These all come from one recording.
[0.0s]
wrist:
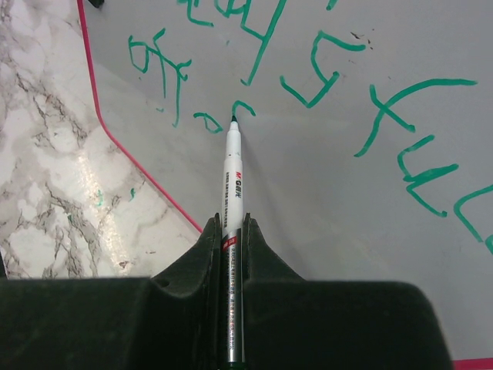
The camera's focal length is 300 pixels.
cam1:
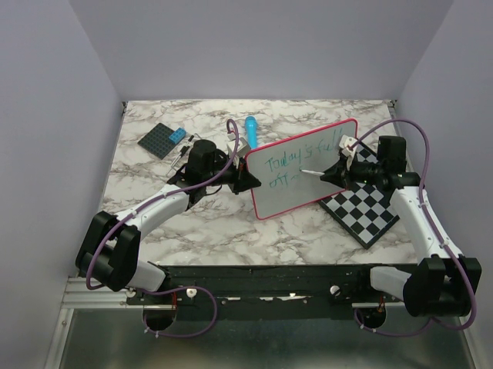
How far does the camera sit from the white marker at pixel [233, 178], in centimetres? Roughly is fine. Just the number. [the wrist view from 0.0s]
15
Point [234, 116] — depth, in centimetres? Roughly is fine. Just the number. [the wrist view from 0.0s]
18
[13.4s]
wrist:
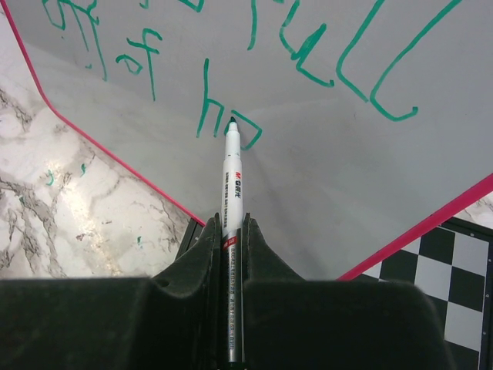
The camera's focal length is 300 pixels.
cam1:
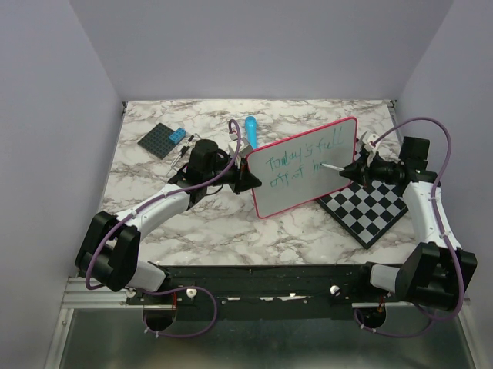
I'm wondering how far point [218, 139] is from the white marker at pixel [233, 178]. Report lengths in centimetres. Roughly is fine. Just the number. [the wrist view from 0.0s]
7
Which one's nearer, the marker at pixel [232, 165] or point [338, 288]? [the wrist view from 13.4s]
point [338, 288]
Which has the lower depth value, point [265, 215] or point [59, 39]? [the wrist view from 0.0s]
point [265, 215]
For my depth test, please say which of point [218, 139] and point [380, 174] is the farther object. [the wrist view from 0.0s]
point [218, 139]
